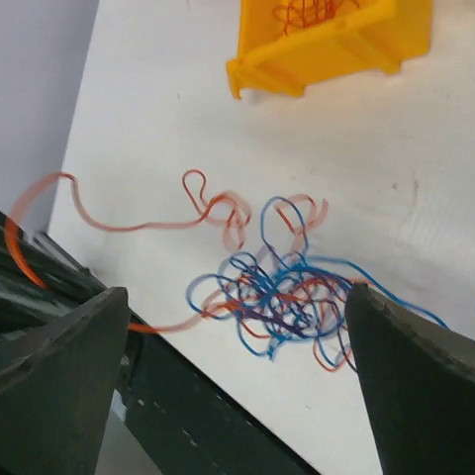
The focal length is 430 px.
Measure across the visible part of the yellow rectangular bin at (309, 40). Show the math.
Real size ~ 15.3 cm
Edges: (238, 49), (427, 49)
Size in pixels = 427 - 238 = 189 px
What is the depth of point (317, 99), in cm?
37.0
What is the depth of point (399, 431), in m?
0.103
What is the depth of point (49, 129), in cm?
75.2
